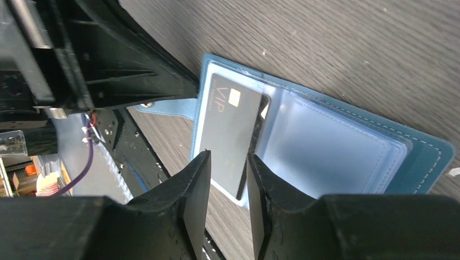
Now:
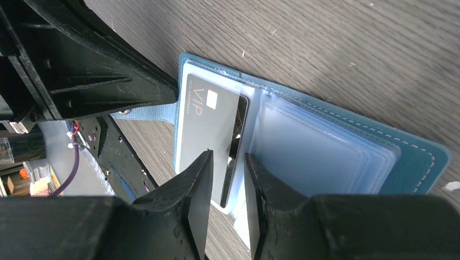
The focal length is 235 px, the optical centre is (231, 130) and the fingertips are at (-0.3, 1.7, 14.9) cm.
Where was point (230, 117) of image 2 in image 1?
[251, 114]
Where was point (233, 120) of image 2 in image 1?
[254, 117]
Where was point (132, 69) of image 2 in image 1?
[159, 64]
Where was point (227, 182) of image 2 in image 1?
[244, 175]
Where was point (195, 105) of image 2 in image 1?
[217, 102]
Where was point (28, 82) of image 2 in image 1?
[69, 72]
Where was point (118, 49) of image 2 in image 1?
[148, 45]
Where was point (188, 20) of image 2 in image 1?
[212, 21]
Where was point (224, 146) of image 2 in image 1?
[242, 141]
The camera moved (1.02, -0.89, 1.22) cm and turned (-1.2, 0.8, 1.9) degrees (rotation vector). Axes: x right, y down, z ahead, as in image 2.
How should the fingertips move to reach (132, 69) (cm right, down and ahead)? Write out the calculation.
In image 1: (159, 64)
Lens distortion: small
With the camera's turn undone = (159, 64) rotated by (1.2, -0.8, -1.9) degrees = (153, 61)
Parallax in x = 153 - 132 = 21 px
Pixels from centre = 153 - 231 = -78 px
Depth = (focal length * move right - pixels from centre * move ahead) / parallax = (235 * 1.02 - (-78) * 1.22) / 21 = (239.7 - (-95.16)) / 21 = 334.86 / 21 = 15.9 cm
Right of the camera = (x - centre x) * depth / focal length = (132 - 231) * 15.9 / 235 = -6.7 cm
Down from the camera = (y - centre y) * depth / focal length = (69 - 130) * 15.9 / 235 = -4.1 cm
From the fingertips = (right, down, depth) - fingertips = (-6.7, -4.1, 15.9) - (-0.3, 1.7, 14.9) = (-6.4, -5.8, 1.0) cm
If I closed now, would that point be between the fingertips? no
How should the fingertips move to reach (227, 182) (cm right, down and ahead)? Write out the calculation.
In image 1: (244, 175)
Lens distortion: small
With the camera's turn undone = (244, 175) rotated by (1.2, -0.8, -1.9) degrees = (242, 169)
Parallax in x = 242 - 227 = 15 px
Pixels from centre = 242 - 231 = 11 px
Depth = (focal length * move right - pixels from centre * move ahead) / parallax = (235 * 1.02 - 11 * 1.22) / 15 = (239.7 - 13.42) / 15 = 226.28 / 15 = 15.1 cm
Right of the camera = (x - centre x) * depth / focal length = (227 - 231) * 15.1 / 235 = -0.3 cm
Down from the camera = (y - centre y) * depth / focal length = (182 - 130) * 15.1 / 235 = 3.3 cm
From the fingertips = (right, down, depth) - fingertips = (-0.3, 3.3, 15.1) - (-0.3, 1.7, 14.9) = (0.0, 1.6, 0.2) cm
If I closed now, would that point be between the fingertips? maybe
